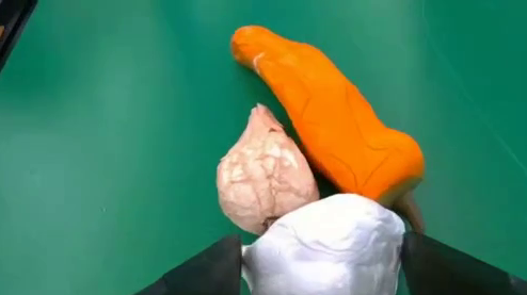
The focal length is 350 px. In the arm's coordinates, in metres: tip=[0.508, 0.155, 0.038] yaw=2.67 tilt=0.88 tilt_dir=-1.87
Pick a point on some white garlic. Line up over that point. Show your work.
White garlic: pixel (323, 272)
Spot straight below the gripper: (317, 251)
Offset right in the picture ~ 0.003 m
Offset up in the picture ~ -0.011 m
Picture right, in the arm's axes = (cos(yaw), sin(yaw)) = (cos(2.67), sin(2.67)) = (-0.891, 0.454)
Picture up, in the arm's axes = (-sin(yaw), cos(yaw)) = (-0.454, -0.891)
Move = offset right * picture right + offset up * picture up = 0.003 * (-0.891, 0.454) + (-0.011) * (-0.454, -0.891) = (0.002, 0.011) m
Goal = tip + move = (0.508, 0.155) + (0.002, 0.011) = (0.510, 0.166) m
Length of the move = sqrt(0.002**2 + 0.011**2) = 0.011 m
Lined up to begin with (within 0.02 m)? 0.011 < 0.02, so yes
